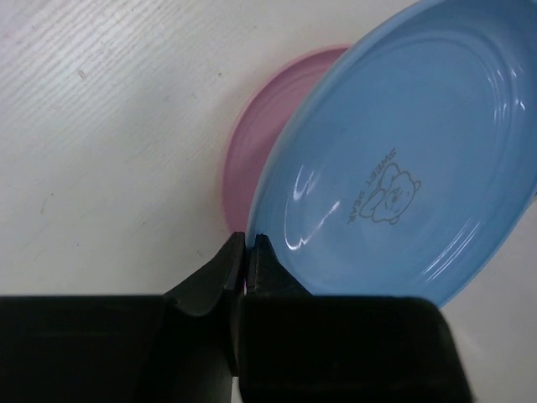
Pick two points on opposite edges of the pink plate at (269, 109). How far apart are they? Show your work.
True size ~ 12.9 cm
Edges: (223, 206), (309, 53)
Apparent size = sqrt((309 - 223)**2 + (206 - 53)**2) = 176 px
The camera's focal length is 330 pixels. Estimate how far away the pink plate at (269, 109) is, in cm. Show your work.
Distance from the camera = focal length * true size / apparent size = 330 * 12.9 / 176 = 24.2 cm
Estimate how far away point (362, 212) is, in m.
0.186
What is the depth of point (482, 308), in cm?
38.6
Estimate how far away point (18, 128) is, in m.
0.208
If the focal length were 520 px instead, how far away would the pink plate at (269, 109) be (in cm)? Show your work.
Distance from the camera = focal length * true size / apparent size = 520 * 12.9 / 176 = 38.1 cm
